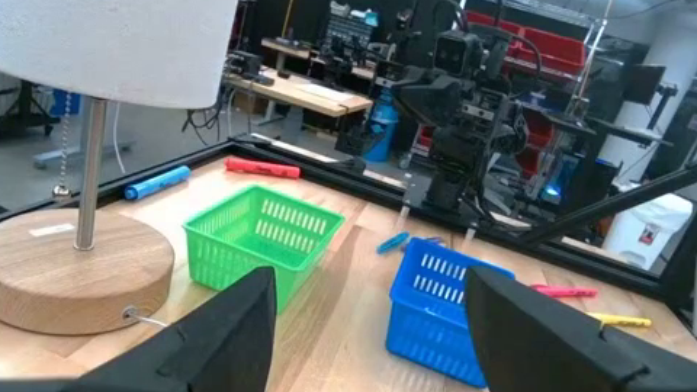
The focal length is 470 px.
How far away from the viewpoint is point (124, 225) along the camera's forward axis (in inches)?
16.34

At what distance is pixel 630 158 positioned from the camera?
3.646m

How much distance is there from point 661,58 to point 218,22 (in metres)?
4.762

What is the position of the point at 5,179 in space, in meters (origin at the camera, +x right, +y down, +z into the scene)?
(-1.834, -0.089, 2.425)

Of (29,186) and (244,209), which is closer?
(244,209)

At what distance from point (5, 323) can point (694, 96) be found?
14.712 feet

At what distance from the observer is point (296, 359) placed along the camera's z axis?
36.5 centimetres

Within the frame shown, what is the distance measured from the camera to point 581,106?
3.887 m

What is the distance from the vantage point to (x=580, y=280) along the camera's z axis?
28.19 inches

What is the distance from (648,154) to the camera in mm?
3602

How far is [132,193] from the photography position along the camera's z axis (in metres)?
0.529

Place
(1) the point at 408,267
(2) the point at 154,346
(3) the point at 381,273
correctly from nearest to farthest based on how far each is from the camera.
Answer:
1. (2) the point at 154,346
2. (1) the point at 408,267
3. (3) the point at 381,273

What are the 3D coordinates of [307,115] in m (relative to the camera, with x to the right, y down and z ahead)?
(-0.229, -0.438, 2.583)

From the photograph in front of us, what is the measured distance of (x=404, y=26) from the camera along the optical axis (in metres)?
4.985

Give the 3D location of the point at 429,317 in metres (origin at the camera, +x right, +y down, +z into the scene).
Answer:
(0.067, 0.102, 0.395)

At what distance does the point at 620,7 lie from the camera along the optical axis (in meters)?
4.275

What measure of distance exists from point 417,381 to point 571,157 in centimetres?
378.1

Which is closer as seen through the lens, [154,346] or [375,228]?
[154,346]

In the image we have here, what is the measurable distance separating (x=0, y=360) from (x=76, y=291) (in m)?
0.059

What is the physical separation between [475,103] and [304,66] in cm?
451.9

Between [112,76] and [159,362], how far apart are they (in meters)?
0.252

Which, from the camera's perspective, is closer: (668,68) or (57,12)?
(57,12)

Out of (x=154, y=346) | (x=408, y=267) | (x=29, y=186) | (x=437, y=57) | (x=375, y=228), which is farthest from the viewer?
(x=29, y=186)
